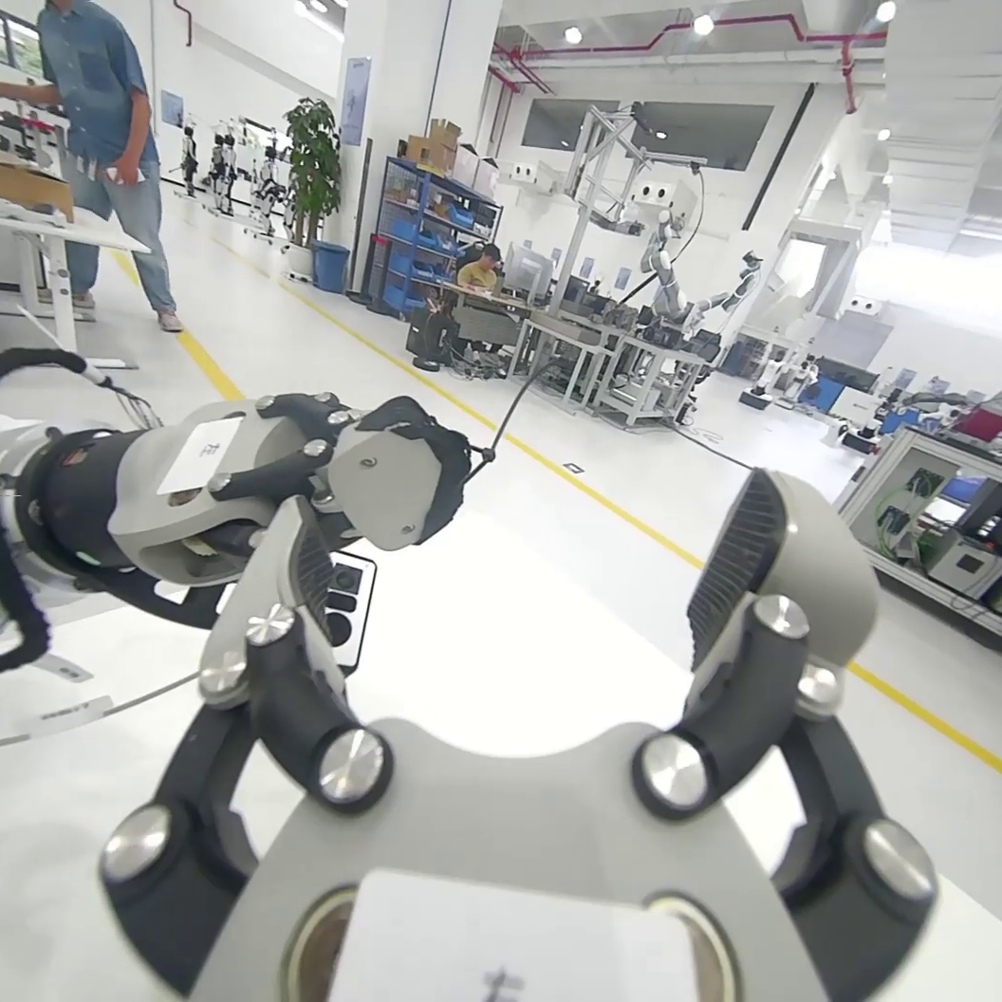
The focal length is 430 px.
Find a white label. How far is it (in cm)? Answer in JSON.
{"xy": [423, 937], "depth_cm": 4.2}
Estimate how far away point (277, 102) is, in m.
5.600
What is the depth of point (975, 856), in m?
1.201
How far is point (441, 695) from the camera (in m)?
0.409
